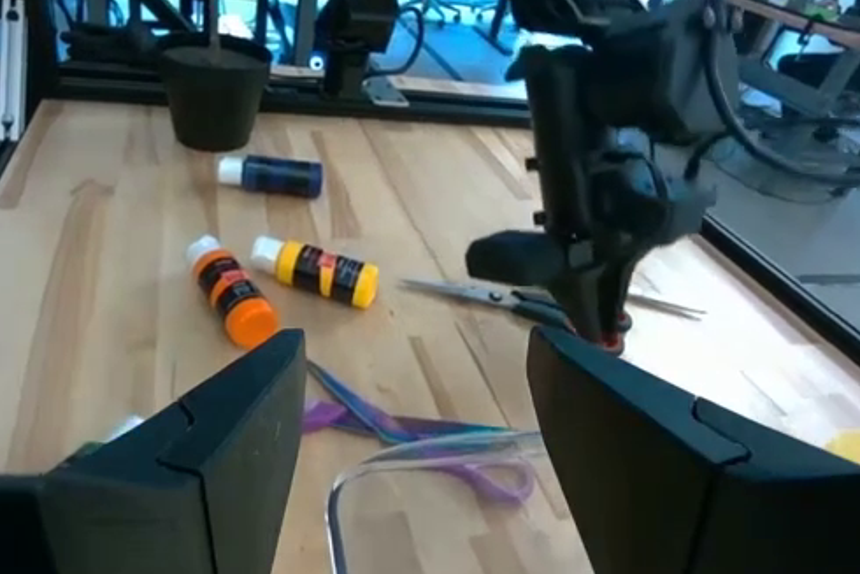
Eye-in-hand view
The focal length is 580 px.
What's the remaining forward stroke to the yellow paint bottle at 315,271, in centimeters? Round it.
Approx. 31 cm

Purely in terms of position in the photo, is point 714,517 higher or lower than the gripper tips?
Lower

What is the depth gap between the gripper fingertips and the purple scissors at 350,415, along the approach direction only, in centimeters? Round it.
Approx. 21 cm

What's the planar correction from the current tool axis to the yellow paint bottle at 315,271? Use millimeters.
Left: 59 mm, down: 104 mm

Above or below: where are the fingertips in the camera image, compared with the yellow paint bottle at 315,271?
Below

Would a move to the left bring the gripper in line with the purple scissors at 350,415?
Yes

